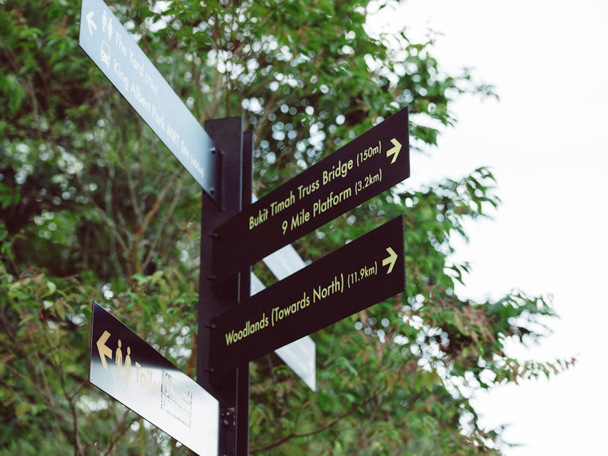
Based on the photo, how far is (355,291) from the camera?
2.61 metres

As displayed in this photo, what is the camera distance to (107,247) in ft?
27.8

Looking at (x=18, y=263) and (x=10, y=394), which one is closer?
(x=10, y=394)

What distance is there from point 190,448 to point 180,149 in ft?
3.97

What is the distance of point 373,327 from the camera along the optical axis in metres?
6.93

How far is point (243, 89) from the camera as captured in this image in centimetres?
702

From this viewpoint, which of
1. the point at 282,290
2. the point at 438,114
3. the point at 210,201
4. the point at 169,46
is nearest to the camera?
the point at 282,290

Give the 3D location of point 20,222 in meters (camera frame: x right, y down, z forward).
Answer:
(-2.98, -0.06, 8.06)

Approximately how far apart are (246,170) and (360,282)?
1152mm

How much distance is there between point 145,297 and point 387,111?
235 centimetres

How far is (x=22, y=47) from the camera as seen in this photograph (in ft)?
23.7

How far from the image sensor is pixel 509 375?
5080 mm

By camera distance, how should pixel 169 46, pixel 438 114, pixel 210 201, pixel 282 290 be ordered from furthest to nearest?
pixel 169 46
pixel 438 114
pixel 210 201
pixel 282 290

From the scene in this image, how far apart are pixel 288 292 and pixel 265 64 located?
4.43 m

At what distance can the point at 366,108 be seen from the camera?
5.77 m

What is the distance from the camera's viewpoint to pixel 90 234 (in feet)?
28.2

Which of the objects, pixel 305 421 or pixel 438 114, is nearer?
pixel 438 114

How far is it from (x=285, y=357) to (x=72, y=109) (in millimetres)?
4200

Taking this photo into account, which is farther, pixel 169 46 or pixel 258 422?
pixel 169 46

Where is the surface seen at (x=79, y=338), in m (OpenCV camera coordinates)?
(-2.16, 1.07, 7.36)

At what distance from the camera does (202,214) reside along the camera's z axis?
3.48m

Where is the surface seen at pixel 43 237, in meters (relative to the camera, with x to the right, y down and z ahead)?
(-2.89, 0.11, 8.48)

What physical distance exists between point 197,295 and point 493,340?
215 centimetres
